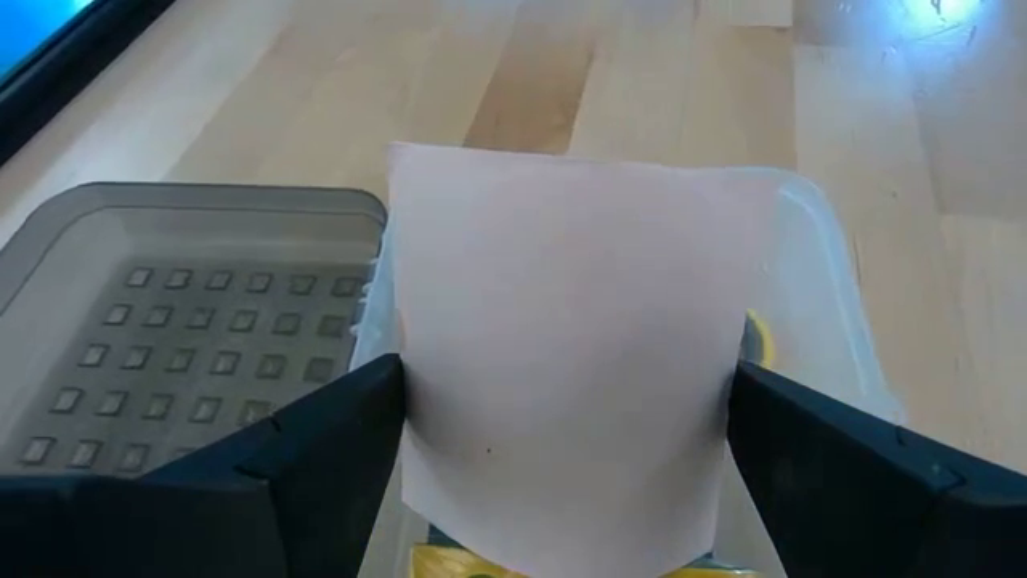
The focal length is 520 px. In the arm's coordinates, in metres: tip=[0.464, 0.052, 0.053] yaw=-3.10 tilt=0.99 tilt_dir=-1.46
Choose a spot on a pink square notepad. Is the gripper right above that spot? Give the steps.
Pink square notepad: pixel (560, 347)
Going straight down, the gripper lands at: (566, 384)
Error right in the image ≈ 0.000 m
Error up in the image ≈ -0.005 m (as if seen from straight overhead; perspective puts the point's pixel above the landing spot)
Image right, in the arm's axes = (cos(yaw), sin(yaw)) = (cos(-3.10), sin(-3.10)) = (-0.999, -0.042)
Image up, in the arm's axes = (-sin(yaw), cos(yaw)) = (0.042, -0.999)
Move = error right × image right + error up × image up = 0.000 × (-0.999, -0.042) + (-0.005) × (0.042, -0.999) = (0.000, 0.005) m
Goal = tip + move = (0.464, 0.052) + (0.000, 0.005) = (0.464, 0.057) m
Length of the move = √(0.000² + 0.005²) = 0.005 m
Lined up (within 0.02 m)? 0.005 < 0.02, so yes
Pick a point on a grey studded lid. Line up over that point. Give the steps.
Grey studded lid: pixel (191, 321)
Going straight down, the gripper lands at: (566, 384)
Error right in the image ≈ -0.139 m
Error up in the image ≈ 0.058 m
Image right, in the arm's axes = (cos(yaw), sin(yaw)) = (cos(-3.10), sin(-3.10)) = (-0.999, -0.042)
Image up, in the arm's axes = (-sin(yaw), cos(yaw)) = (0.042, -0.999)
Move = error right × image right + error up × image up = -0.139 × (-0.999, -0.042) + 0.058 × (0.042, -0.999) = (0.141, -0.052) m
Goal = tip + move = (0.464, 0.052) + (0.141, -0.052) = (0.605, 0.000) m
Length of the move = √(0.141² + (-0.052)²) = 0.150 m
Lined up to begin with (within 0.02 m)? 0.150 ≥ 0.02, so no
